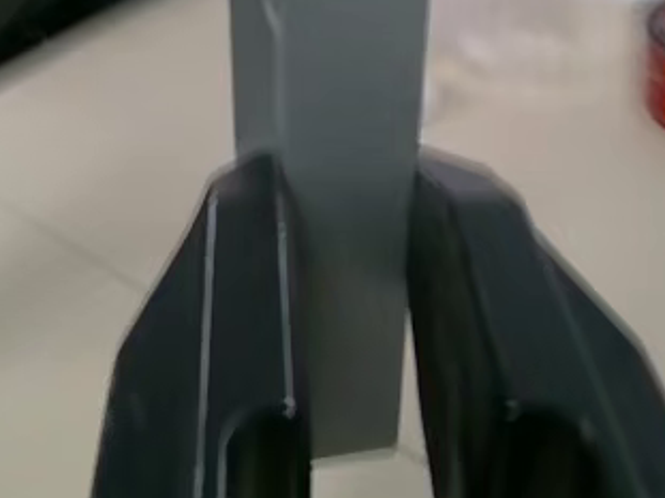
Along the viewing direction, how far away is the spot at pixel (364,129) in inches?
3.2
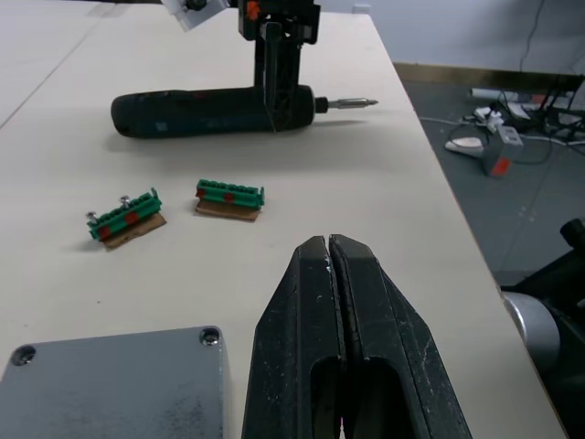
Along the viewing direction, how far away is the spot at pixel (52,370) in inches?
5.0
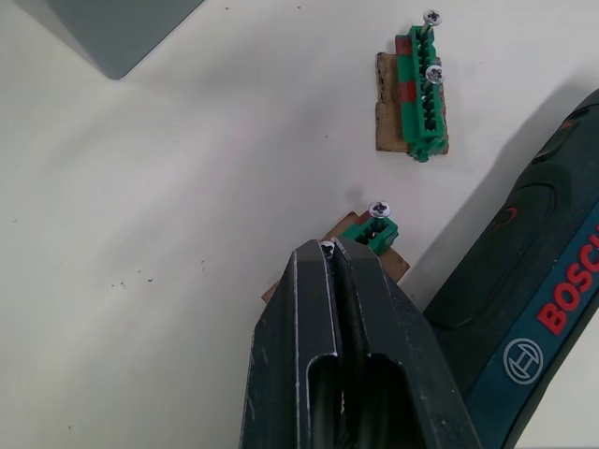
Along the viewing direction, how far away is the electric screwdriver seen at (533,308) in inches?
3.7
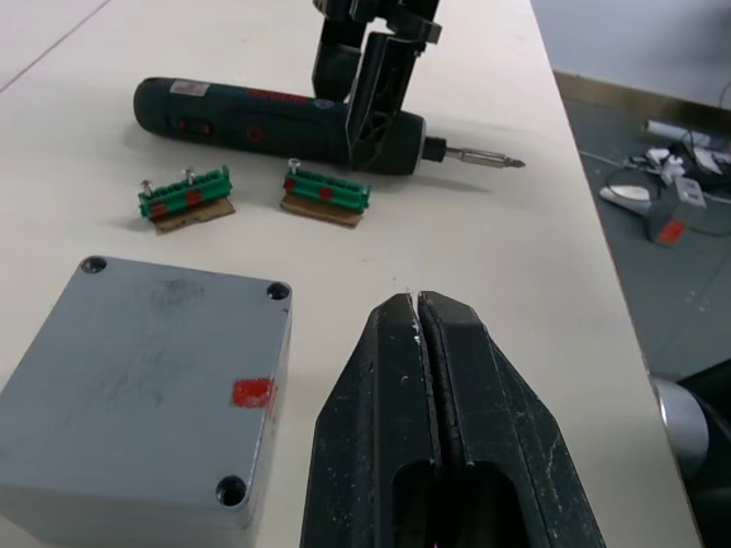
Along the viewing direction, how far away is the box seen at (133,385) in inches?
5.4
